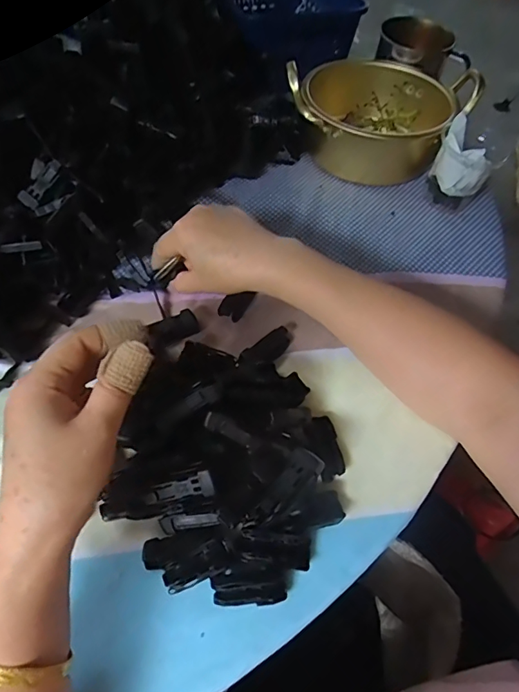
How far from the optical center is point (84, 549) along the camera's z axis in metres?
0.30

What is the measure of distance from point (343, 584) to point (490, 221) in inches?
16.00

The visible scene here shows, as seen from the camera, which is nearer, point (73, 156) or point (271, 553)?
point (271, 553)

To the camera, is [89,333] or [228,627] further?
[228,627]

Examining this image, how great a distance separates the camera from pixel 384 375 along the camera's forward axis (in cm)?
36.8

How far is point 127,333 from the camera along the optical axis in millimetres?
268

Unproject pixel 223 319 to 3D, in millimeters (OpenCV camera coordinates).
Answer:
(-32, -24, 417)

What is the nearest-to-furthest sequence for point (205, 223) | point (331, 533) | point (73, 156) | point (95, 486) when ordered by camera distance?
1. point (95, 486)
2. point (331, 533)
3. point (205, 223)
4. point (73, 156)

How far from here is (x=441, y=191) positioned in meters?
0.52

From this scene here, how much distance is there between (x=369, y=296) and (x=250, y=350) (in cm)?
10.7

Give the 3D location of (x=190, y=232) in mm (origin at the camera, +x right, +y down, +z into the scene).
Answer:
(-54, -88, 366)

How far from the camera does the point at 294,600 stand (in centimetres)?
29.9

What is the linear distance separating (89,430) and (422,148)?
0.47 metres

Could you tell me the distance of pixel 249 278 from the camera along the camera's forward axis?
1.184 ft

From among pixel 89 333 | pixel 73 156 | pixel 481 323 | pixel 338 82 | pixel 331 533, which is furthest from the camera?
pixel 338 82

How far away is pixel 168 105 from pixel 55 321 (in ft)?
0.80

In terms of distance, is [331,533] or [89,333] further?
[331,533]

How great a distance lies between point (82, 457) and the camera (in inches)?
8.78

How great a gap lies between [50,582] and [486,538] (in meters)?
0.54

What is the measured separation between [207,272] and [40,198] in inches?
6.05

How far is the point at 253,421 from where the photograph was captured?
1.017ft

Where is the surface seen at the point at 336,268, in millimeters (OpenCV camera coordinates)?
(58, -59, 355)

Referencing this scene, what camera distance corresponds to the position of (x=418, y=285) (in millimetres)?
455
